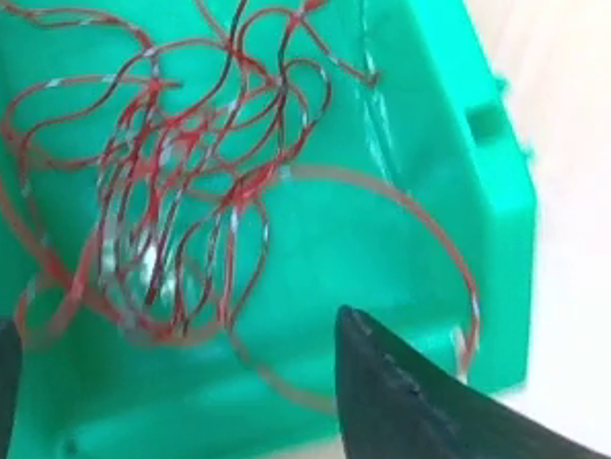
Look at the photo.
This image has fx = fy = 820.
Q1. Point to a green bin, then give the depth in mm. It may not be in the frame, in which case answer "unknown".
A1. (468, 79), 158 millimetres

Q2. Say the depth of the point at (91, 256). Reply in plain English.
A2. About 225 millimetres.

